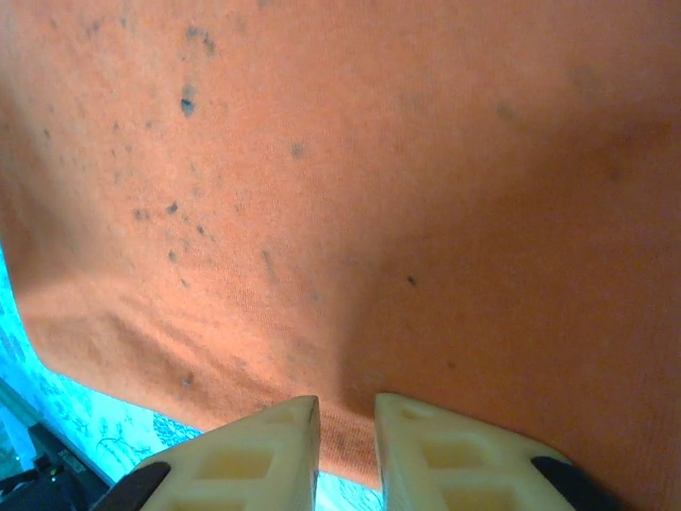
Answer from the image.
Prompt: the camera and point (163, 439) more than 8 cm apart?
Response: yes

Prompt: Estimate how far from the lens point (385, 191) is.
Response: approximately 7.5 cm

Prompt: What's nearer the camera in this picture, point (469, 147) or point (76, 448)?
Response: point (469, 147)

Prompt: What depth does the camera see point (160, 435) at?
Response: approximately 19.9 cm

